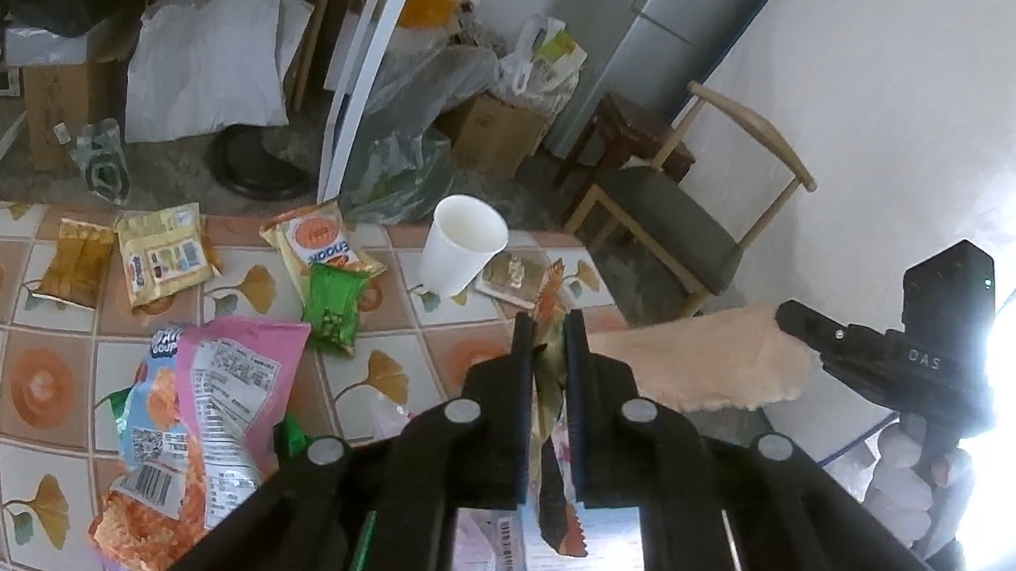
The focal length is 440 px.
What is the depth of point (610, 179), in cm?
104.9
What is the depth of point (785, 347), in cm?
20.8
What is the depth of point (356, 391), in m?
0.304
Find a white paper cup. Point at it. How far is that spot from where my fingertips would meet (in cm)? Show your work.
Where the fingertips would meet: pixel (541, 337), depth ~ 13.1 cm
White paper cup: pixel (468, 229), depth ~ 42.3 cm
Ahead = object depth - fingertip depth = 42.3 - 13.1 = 29.2 cm
Right of the fingertips ~ -7.2 cm
Down from the fingertips ~ -2.9 cm
Straight-line distance = sqrt(ahead**2 + right**2 + down**2) = sqrt(29.2**2 + (-7.2)**2 + (-2.9)**2) = 30.2 cm
